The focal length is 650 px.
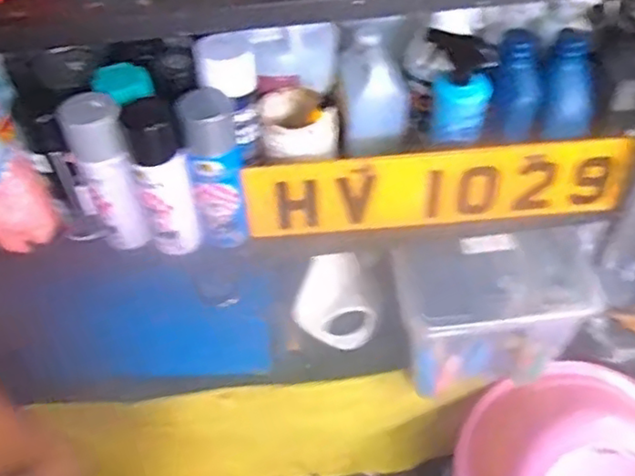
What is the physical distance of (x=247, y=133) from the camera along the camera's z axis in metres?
0.796

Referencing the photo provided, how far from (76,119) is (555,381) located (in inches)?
35.31

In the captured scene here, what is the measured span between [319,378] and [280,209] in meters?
0.410

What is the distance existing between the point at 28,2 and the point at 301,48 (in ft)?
1.123

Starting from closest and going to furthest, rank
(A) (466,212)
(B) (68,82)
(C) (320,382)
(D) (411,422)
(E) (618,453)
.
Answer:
(B) (68,82)
(A) (466,212)
(E) (618,453)
(C) (320,382)
(D) (411,422)

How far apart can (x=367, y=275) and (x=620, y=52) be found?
0.502 metres

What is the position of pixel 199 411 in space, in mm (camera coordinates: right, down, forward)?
(-205, 303, 1131)

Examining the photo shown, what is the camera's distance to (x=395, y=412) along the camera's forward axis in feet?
3.945

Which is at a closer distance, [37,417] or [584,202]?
[584,202]

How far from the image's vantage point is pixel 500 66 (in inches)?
30.47

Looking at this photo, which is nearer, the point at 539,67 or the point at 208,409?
the point at 539,67

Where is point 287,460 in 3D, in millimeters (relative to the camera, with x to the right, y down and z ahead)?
(-61, 455, 1324)

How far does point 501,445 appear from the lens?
1168 mm

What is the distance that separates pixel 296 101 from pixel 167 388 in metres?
0.543

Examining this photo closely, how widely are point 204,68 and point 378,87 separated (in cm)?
22.5

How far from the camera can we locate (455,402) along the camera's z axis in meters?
1.291

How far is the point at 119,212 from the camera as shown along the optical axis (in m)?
0.802

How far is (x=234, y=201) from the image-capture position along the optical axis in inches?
31.15

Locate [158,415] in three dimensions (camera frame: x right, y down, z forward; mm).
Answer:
(-273, 305, 1114)

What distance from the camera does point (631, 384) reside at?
1110 millimetres

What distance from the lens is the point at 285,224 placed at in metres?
0.856

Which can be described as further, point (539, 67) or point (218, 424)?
point (218, 424)

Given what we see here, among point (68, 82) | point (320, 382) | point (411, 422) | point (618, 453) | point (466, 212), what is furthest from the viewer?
point (411, 422)
